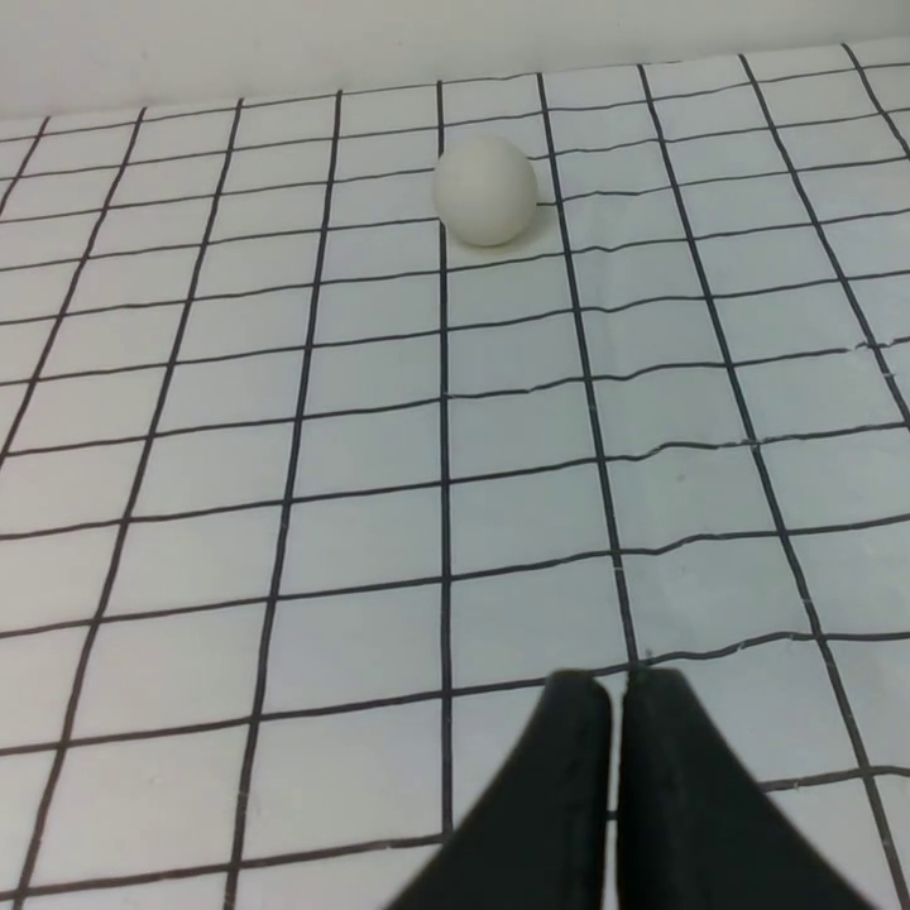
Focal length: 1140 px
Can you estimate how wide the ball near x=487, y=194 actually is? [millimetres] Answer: approximately 39 mm
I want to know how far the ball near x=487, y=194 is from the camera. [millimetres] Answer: approximately 422 mm
